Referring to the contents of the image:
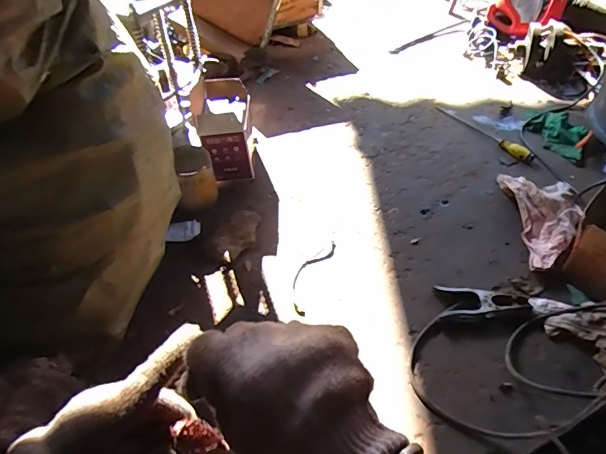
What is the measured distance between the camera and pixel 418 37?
1.899 m

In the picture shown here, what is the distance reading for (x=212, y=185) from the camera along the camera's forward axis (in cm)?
125.6

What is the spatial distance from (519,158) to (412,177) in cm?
32.0

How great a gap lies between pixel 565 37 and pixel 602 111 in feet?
1.448

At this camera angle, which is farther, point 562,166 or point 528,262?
point 562,166

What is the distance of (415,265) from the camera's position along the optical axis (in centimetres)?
104.7

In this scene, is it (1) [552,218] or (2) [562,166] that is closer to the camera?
(1) [552,218]

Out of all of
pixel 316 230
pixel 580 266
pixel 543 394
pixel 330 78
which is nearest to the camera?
pixel 543 394

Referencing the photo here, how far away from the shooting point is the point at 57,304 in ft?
2.668

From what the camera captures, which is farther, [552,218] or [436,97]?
[436,97]

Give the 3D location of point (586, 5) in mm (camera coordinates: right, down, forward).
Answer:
(1093, -854, 1657)

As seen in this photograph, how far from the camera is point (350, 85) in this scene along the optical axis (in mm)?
1654

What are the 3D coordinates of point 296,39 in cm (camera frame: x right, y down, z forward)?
(-3.1, -83.4, 191.7)

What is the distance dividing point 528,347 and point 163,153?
840 millimetres

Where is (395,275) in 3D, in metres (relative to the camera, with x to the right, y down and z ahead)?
(0.223, 0.116, 1.032)

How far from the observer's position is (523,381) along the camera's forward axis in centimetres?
81.1

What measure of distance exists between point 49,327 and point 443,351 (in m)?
0.769

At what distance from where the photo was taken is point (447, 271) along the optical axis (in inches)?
40.40

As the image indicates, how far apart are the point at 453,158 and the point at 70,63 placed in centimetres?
106.0

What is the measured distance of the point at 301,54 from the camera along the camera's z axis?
182.5cm

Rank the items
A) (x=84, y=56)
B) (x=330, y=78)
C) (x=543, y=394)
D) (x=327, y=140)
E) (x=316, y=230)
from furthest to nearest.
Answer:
(x=330, y=78) → (x=327, y=140) → (x=316, y=230) → (x=543, y=394) → (x=84, y=56)

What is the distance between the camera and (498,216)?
1120mm

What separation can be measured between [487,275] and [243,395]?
2.949ft
